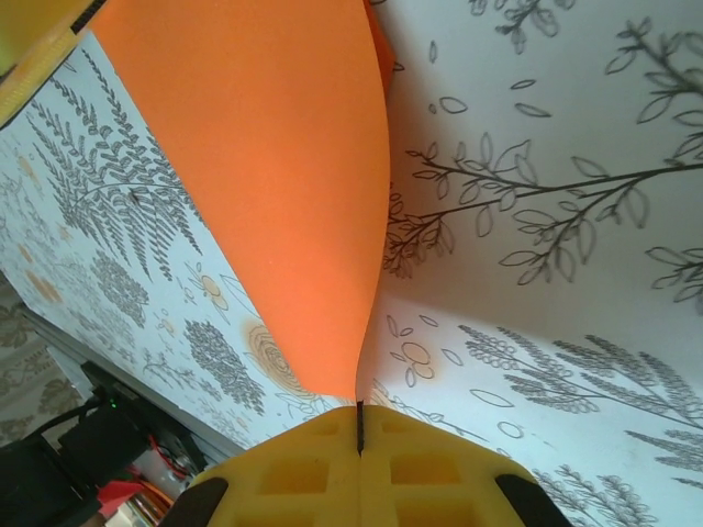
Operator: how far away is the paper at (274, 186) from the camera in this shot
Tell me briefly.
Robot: About 0.108 m.
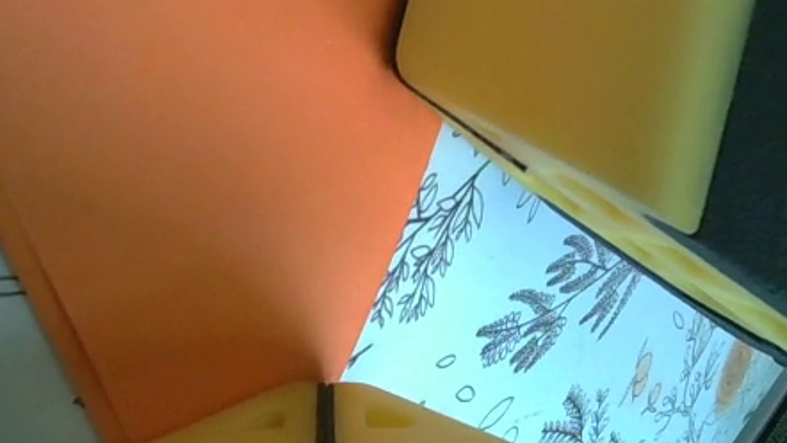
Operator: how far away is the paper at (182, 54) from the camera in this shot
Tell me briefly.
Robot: About 0.067 m.
